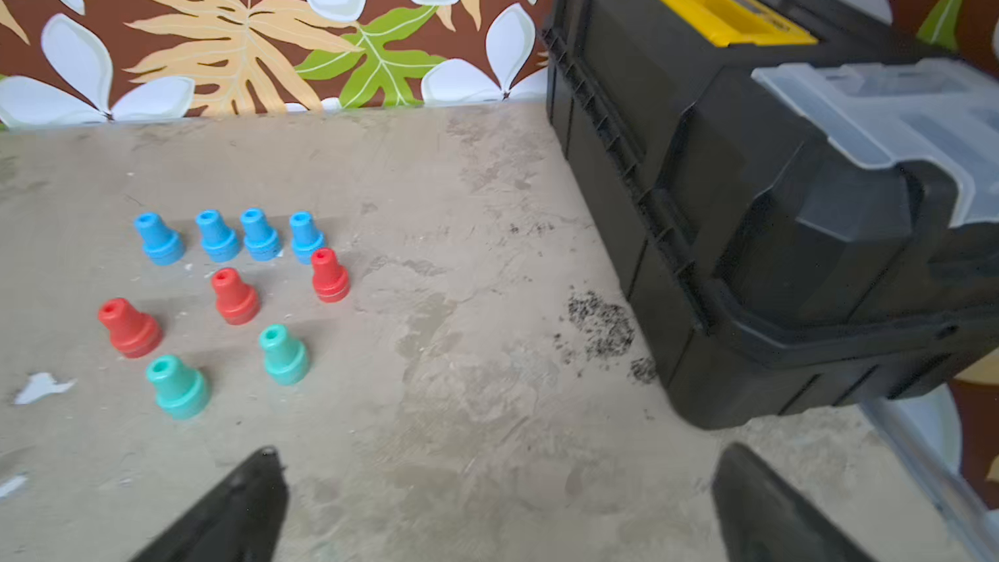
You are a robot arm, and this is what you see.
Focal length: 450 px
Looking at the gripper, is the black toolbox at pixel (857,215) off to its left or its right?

right

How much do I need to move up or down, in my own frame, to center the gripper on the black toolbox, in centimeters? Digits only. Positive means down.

-1.0

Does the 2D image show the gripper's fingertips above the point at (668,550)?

Yes.

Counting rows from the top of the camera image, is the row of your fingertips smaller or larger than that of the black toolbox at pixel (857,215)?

Larger.

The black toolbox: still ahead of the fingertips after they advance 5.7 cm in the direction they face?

Yes.

